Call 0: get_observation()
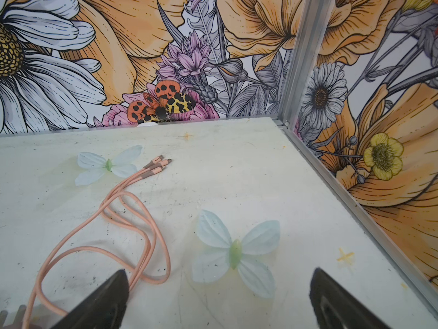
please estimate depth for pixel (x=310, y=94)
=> 16.5 inches
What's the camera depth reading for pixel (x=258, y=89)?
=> 17.8 inches
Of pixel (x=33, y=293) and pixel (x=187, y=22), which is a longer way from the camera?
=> Pixel (x=187, y=22)
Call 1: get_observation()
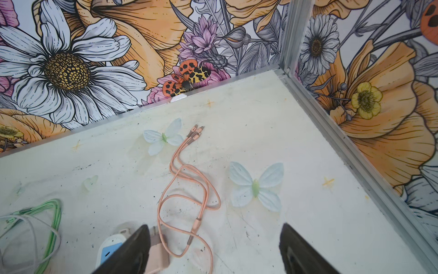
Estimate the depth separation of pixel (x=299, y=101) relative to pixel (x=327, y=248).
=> 5.8 inches
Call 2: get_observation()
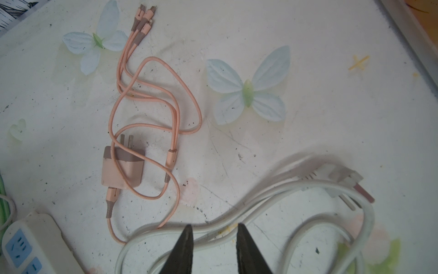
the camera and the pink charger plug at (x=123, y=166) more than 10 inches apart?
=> No
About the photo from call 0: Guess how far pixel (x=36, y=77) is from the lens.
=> 13.7 inches
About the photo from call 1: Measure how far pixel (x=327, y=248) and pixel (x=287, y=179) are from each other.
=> 4.2 inches
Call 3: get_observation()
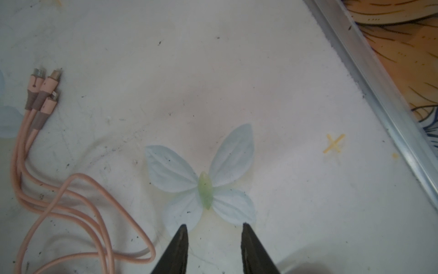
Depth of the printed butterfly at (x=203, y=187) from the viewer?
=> 5.7 inches
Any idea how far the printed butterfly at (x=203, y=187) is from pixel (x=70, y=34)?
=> 7.7 inches
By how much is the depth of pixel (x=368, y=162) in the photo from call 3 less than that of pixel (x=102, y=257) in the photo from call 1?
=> 4.0 inches
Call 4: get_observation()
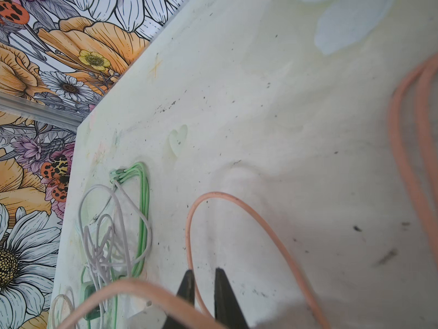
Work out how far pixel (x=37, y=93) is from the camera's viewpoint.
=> 19.9 inches
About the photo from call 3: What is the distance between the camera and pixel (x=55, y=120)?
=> 6.0 inches
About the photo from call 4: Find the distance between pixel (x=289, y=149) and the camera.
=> 4.9 inches
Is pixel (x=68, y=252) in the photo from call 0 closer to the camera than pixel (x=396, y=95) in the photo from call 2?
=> No
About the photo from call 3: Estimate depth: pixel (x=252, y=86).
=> 5.7 inches
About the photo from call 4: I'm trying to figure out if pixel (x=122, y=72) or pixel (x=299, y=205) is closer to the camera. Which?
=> Pixel (x=299, y=205)
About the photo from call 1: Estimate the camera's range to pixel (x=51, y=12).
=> 11.3 inches
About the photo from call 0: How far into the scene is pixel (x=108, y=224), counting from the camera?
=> 8.8 inches
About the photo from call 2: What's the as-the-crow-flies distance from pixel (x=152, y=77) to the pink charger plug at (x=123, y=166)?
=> 4.7 inches
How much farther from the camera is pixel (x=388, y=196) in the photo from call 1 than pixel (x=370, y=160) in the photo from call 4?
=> 7.2 inches
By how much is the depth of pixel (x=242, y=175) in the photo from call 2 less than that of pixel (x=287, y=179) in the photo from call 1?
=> 3.9 inches
